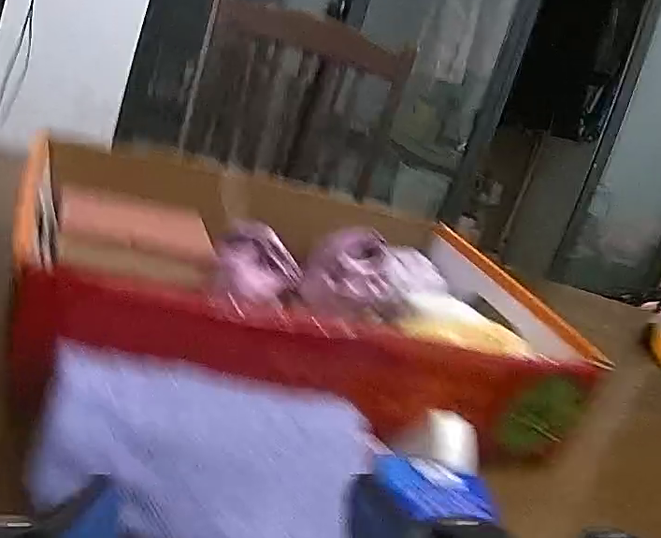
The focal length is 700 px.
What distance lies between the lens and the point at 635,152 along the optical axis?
8.446 feet

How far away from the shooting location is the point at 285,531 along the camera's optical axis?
253 mm

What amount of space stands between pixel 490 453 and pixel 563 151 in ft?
8.142

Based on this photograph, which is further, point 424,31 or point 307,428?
point 424,31

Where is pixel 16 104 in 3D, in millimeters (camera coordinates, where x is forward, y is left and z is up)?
(1766, 856, 472)

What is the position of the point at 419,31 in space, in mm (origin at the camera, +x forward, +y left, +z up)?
(2179, -302, 771)

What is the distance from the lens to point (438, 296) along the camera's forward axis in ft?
1.556

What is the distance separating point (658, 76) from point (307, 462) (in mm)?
2675

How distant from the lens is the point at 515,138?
9.016 ft

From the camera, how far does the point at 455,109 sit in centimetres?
232.1

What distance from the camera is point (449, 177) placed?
2415 millimetres

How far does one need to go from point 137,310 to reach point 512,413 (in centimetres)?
21.5

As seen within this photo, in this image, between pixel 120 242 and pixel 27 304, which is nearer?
pixel 27 304

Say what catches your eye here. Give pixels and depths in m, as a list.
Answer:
- red box [285,358]: 0.309 m

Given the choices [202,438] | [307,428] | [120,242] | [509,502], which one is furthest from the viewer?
[120,242]

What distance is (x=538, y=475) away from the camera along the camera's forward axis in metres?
0.391

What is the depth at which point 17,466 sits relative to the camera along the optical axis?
24.6cm

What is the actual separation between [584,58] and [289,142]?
155.4 centimetres
